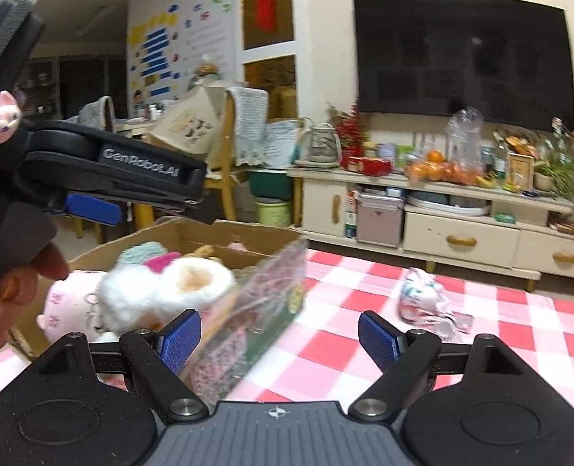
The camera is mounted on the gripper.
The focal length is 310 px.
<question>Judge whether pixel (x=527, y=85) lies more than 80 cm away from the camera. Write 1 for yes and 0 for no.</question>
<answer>1</answer>
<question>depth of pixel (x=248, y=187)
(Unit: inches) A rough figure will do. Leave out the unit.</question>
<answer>75</answer>
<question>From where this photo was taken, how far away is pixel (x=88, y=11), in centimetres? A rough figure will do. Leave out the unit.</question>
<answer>232</answer>
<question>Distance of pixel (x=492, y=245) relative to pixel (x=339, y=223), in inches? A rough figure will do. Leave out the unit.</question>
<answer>29</answer>
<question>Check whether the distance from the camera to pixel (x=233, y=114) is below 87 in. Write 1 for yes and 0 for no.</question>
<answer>1</answer>
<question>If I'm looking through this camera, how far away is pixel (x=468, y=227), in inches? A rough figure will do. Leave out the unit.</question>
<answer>48</answer>
